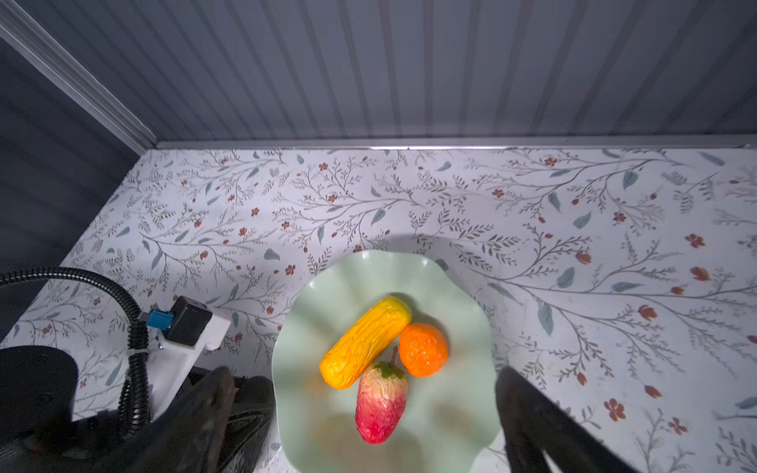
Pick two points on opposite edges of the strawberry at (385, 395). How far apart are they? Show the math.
Physical size: about 4.7 cm
Edge pixels: (358, 392), (406, 398)
Size in pixels = sqrt((406 - 358)^2 + (398 - 392)^2) = 48 px
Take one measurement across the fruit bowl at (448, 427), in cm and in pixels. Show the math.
Physical size: about 22.0 cm
Edge pixels: (272, 361), (492, 361)
Size in pixels = 492 - 272 = 220 px
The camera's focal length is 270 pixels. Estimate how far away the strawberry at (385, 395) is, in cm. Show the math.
Depth = focal length * physical size / size in pixels = 270 * 4.7 / 48 = 26.4 cm
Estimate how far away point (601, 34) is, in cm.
31.6
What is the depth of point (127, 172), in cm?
67.1
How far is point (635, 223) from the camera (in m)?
0.327
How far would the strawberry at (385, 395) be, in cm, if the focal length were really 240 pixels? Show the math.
Depth = focal length * physical size / size in pixels = 240 * 4.7 / 48 = 23.5 cm
